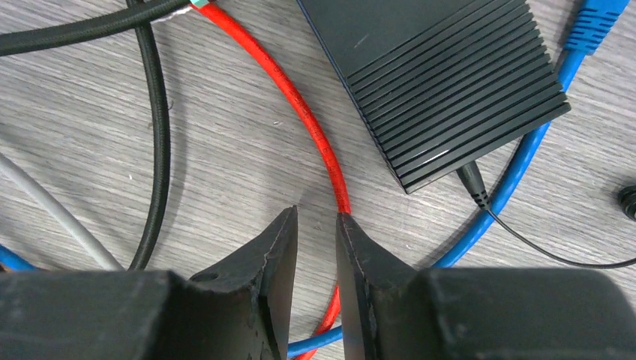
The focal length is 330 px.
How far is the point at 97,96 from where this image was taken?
0.148 m

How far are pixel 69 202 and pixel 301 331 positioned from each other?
0.138 metres

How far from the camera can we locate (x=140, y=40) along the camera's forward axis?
0.425ft

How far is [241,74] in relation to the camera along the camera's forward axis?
143mm

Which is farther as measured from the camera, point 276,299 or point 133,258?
point 133,258

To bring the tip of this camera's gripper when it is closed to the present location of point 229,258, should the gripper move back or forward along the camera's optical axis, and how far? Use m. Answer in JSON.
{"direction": "back", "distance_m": 0.060}

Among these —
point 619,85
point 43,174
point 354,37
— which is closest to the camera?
point 354,37

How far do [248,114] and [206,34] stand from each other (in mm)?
38

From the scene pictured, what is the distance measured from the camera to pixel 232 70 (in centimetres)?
14.2

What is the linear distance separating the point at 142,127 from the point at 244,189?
5.5cm

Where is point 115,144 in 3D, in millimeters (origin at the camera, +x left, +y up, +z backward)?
(98, 18, -154)

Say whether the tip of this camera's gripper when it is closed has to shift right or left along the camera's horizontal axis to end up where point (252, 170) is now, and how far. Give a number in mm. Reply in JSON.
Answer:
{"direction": "left", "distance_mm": 29}

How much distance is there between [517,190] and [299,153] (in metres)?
0.104

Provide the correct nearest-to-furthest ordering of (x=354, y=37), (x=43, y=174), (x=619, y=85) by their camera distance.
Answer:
(x=354, y=37)
(x=619, y=85)
(x=43, y=174)

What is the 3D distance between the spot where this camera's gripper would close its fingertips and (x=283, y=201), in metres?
0.018

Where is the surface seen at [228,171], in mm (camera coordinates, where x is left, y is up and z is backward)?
(44, 5, -155)

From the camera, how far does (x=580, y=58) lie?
0.415 feet

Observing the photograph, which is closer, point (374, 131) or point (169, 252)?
point (374, 131)

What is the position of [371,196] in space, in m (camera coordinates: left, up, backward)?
(-0.025, -0.008, -0.156)

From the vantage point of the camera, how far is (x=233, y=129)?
0.150 meters

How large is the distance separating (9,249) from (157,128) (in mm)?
118

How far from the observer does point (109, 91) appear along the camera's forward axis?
0.147 m

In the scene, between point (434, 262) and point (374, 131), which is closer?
point (374, 131)

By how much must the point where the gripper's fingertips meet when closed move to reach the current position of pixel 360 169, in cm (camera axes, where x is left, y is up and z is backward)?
(-2.2, 2.2, -0.3)

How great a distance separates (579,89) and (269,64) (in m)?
0.133

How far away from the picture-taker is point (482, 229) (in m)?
0.151

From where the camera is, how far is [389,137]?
0.385 feet
